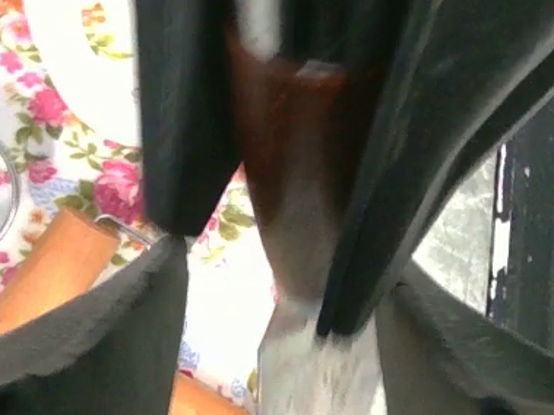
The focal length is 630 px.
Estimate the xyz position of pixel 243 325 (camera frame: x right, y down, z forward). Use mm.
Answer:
(-17, 61, 331)

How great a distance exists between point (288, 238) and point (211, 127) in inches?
0.86

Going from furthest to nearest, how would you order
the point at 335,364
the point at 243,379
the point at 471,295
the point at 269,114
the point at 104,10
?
the point at 471,295 → the point at 243,379 → the point at 104,10 → the point at 335,364 → the point at 269,114

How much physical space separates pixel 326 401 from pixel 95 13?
0.228 metres

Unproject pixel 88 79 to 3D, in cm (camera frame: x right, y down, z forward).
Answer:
(-8.7, -5.9, 29.4)

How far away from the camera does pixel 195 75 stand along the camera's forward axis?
78 millimetres

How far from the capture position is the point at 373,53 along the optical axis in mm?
73

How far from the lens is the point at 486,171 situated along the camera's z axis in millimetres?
370

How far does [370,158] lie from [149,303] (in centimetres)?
6.3

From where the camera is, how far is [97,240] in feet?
0.904

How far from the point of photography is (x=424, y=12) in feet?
0.196

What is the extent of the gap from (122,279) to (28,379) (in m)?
0.043

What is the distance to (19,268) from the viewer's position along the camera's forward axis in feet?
0.911

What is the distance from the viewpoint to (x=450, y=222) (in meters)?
0.367

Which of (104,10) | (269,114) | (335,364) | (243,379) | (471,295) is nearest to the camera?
(269,114)

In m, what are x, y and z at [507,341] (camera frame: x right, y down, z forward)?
(0.032, 0.019, 0.088)

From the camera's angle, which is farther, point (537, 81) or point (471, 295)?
point (471, 295)

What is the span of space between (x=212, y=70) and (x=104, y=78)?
0.230 m

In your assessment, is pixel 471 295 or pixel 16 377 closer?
pixel 16 377

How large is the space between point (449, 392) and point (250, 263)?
0.821 ft

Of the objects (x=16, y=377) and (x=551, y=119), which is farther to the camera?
(x=551, y=119)

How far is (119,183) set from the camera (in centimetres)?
30.3

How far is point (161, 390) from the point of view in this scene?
0.135 metres
